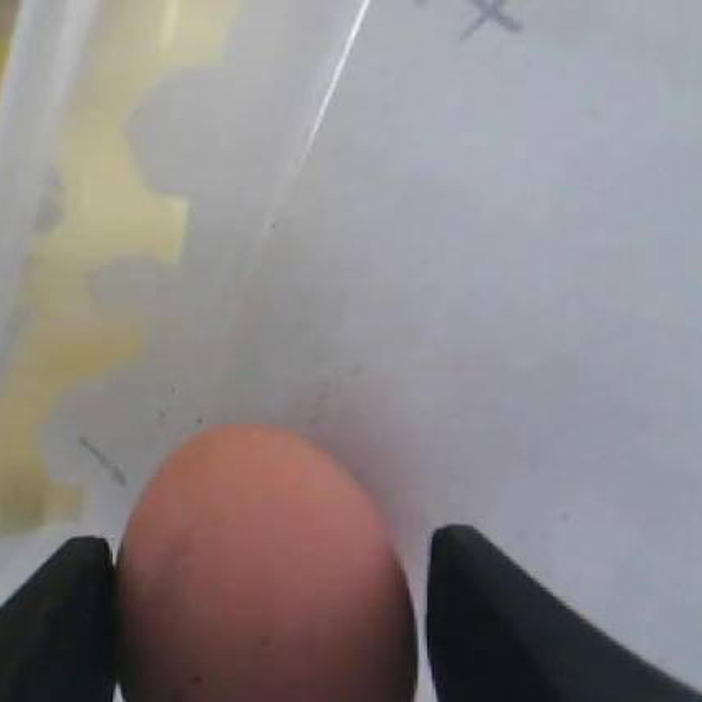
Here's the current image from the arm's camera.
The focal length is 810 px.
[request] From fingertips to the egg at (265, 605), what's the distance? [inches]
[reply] 0.8in
